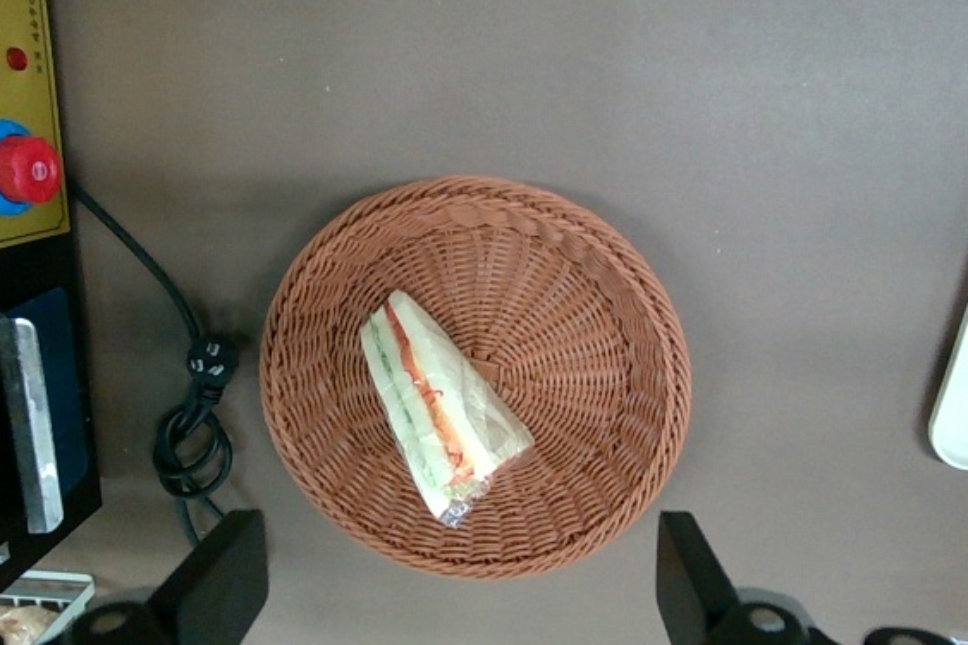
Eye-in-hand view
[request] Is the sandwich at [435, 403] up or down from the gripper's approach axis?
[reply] down
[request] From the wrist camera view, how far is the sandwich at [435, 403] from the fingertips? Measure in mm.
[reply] 254 mm
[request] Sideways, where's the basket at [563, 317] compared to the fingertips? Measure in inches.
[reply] right 1.9 in
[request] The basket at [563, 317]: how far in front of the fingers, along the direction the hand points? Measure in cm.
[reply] 31.9 cm
